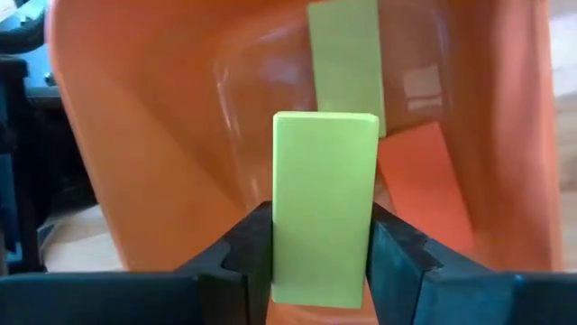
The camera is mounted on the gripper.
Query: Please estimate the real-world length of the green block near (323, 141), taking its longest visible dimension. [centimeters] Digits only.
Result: 6.0
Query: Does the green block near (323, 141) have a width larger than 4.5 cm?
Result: No.
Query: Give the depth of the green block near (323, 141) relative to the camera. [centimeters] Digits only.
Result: 8.3
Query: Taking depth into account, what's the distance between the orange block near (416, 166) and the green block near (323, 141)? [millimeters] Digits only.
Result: 74
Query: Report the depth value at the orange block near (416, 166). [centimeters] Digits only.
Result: 13.7
